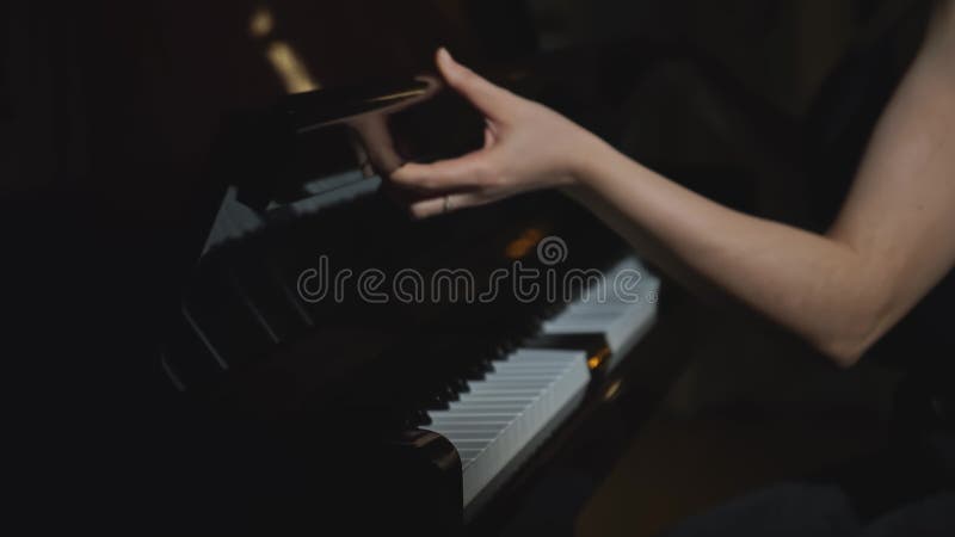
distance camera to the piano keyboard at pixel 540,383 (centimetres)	196
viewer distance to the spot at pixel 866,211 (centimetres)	170
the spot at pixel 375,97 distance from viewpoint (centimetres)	167
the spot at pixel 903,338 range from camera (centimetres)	200
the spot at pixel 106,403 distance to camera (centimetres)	162
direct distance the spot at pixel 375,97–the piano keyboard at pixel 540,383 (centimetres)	50
